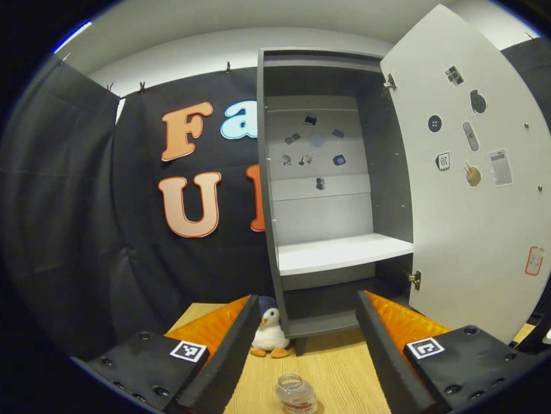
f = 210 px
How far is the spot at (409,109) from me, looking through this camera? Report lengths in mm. Approximately 394 millimetres
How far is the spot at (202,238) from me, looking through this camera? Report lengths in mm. Approximately 943 millimetres
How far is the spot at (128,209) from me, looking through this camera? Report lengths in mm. Approximately 897 millimetres
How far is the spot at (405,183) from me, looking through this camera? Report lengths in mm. Approximately 488 millimetres
